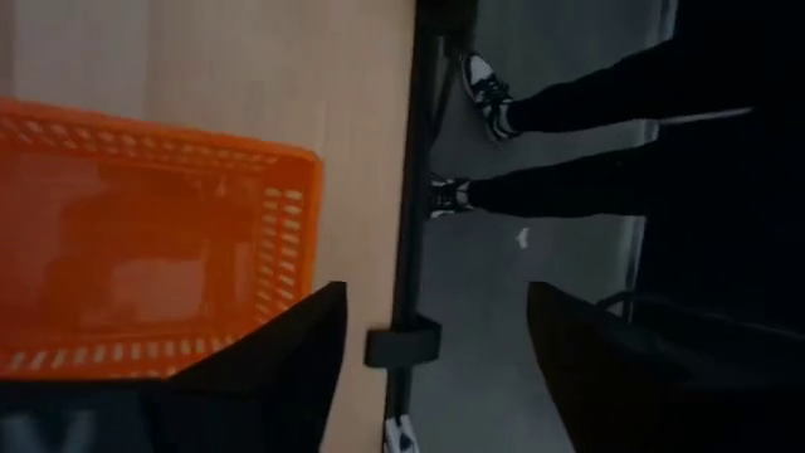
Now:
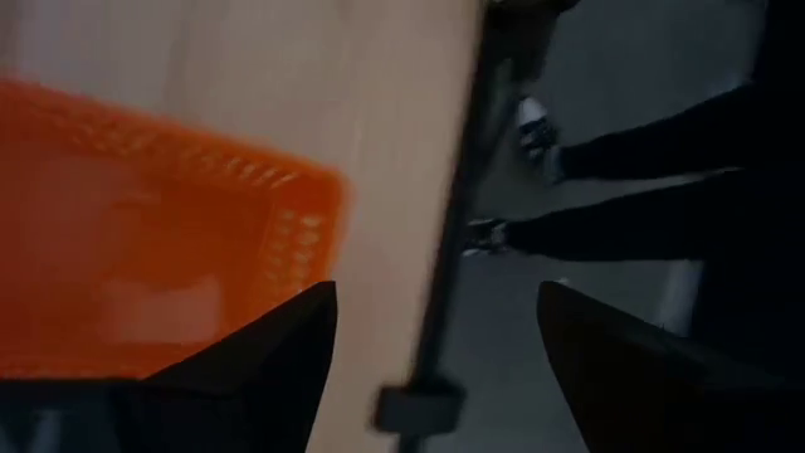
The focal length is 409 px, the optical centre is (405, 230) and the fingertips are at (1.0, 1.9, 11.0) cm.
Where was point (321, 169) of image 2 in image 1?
[298, 151]
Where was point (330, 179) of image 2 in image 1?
[305, 160]
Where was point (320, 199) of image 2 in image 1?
[299, 176]
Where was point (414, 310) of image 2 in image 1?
[389, 263]
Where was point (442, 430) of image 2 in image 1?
[426, 359]
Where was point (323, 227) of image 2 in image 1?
[305, 198]
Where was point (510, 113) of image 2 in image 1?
[448, 82]
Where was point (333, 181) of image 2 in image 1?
[309, 161]
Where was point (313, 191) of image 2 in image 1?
[292, 170]
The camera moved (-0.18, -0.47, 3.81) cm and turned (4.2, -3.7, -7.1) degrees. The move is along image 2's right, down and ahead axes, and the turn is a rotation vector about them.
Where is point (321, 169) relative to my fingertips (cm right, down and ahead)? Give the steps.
In image 1: (298, 151)
Lens distortion: small
Without the rotation = (298, 151) rotated by (-4.2, 3.7, 7.1) degrees = (335, 172)
Shift in x = 335 - 321 = 14 px
Pixels from centre = 335 - 405 = -70 px
Depth = (focal length * move right - pixels from centre * move ahead) / shift = (409 * (-0.18) - (-70) * 3.81) / 14 = (-73.62 - (-266.7)) / 14 = 193.08 / 14 = 13.8 cm
Right of the camera = (x - centre x) * depth / focal length = (321 - 405) * 13.8 / 409 = -2.8 cm
Down from the camera = (y - centre y) * depth / focal length = (169 - 230) * 13.8 / 409 = -2.1 cm
Offset = (right, down, depth) - fingertips = (-2.8, -2.1, 13.8) - (1.0, 1.9, 11.0) = (-3.8, -4.0, 2.8) cm
Between the fingers? no
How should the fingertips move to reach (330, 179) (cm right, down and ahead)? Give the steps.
In image 1: (305, 160)
Lens distortion: small
Without the rotation = (305, 160) rotated by (-4.2, 3.7, 7.1) degrees = (341, 181)
Shift in x = 341 - 330 = 11 px
Pixels from centre = 341 - 405 = -64 px
Depth = (focal length * move right - pixels from centre * move ahead) / shift = (409 * (-0.18) - (-64) * 3.81) / 11 = (-73.62 - (-243.84)) / 11 = 170.22 / 11 = 15.5 cm
Right of the camera = (x - centre x) * depth / focal length = (330 - 405) * 15.5 / 409 = -2.8 cm
Down from the camera = (y - centre y) * depth / focal length = (179 - 230) * 15.5 / 409 = -1.9 cm
Offset = (right, down, depth) - fingertips = (-2.8, -1.9, 15.5) - (1.0, 1.9, 11.0) = (-3.8, -3.8, 4.5) cm
Between the fingers? no
